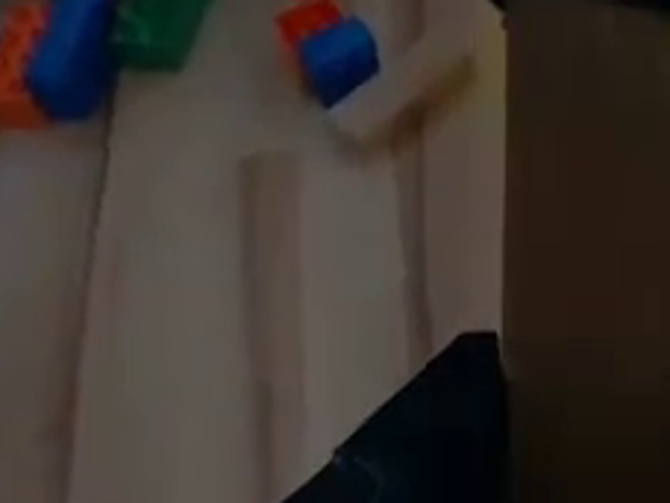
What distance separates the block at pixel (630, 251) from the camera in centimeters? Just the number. 8.8
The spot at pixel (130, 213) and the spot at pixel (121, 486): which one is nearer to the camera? spot at pixel (121, 486)
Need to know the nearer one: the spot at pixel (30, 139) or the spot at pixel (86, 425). spot at pixel (86, 425)
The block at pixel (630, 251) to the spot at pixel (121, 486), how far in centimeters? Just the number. 34.1
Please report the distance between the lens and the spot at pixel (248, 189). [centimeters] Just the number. 46.3
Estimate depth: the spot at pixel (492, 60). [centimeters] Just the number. 47.6
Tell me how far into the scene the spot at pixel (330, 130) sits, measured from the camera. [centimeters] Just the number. 47.3
